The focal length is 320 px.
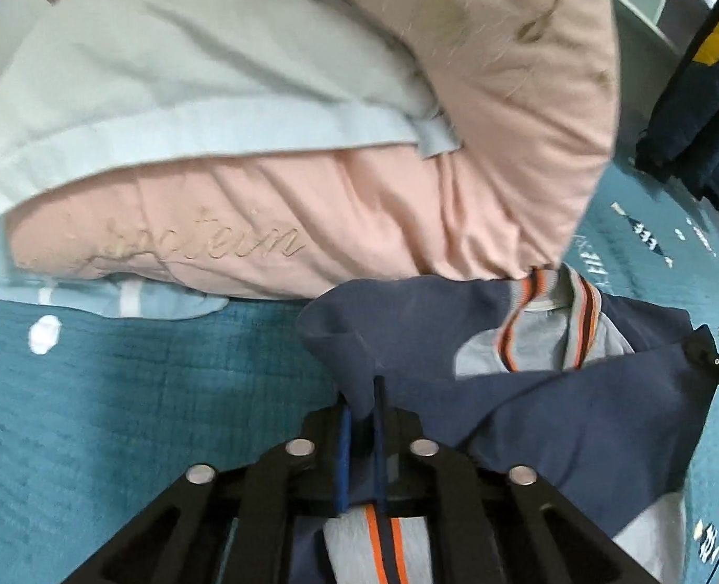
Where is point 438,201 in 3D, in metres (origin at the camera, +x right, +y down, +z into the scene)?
(0.043, -0.049, 0.164)

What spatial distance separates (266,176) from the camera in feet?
0.48

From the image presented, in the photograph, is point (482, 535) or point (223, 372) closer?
point (482, 535)

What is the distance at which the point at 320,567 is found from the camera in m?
0.11

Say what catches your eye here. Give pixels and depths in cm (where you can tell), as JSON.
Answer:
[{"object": "pink duvet", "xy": [308, 219], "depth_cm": 15.8}, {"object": "pale blue pillow", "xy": [152, 83], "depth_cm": 10.5}, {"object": "dark jacket", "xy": [716, 125]}, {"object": "navy sweatshirt", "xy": [596, 412], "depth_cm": 17.0}]

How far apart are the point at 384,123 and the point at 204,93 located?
0.09 m

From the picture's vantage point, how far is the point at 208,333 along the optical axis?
7.98 inches

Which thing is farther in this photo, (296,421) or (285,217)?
(296,421)

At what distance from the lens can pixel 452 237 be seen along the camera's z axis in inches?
6.71

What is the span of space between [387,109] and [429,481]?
16.3 centimetres

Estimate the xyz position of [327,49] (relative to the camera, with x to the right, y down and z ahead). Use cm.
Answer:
(-1.6, -12.0, 12.4)

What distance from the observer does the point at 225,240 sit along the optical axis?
0.528 feet

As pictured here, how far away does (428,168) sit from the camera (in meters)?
0.16

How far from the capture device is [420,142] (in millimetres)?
158

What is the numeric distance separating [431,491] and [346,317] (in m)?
0.09

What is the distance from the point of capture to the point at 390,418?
0.09 m

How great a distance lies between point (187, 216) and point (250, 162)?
0.04 metres

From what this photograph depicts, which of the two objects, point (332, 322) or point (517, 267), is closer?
point (332, 322)
